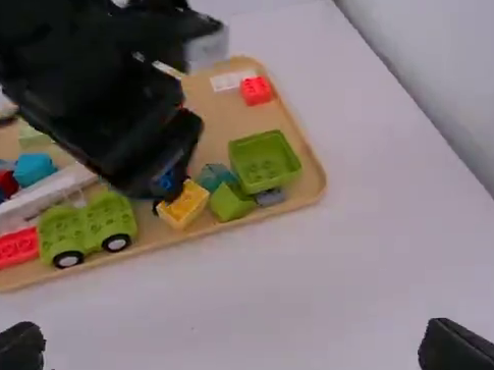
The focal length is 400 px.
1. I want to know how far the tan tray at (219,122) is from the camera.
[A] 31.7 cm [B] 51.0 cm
[B]
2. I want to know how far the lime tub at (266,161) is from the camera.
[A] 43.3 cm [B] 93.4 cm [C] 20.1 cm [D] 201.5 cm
[A]
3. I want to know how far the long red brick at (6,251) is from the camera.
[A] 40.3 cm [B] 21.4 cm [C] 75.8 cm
[A]
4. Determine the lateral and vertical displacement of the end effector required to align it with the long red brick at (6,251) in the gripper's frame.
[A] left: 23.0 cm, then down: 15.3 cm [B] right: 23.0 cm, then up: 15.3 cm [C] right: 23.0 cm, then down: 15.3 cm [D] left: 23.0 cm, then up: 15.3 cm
[A]
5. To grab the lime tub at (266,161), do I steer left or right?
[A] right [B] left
[A]
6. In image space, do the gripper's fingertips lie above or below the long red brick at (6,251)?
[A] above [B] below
[B]
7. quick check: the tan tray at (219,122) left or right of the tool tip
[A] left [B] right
[A]
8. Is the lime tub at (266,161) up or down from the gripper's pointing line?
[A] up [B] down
[B]
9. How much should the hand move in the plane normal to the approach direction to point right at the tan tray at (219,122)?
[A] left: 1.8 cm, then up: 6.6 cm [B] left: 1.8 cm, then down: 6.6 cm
[B]
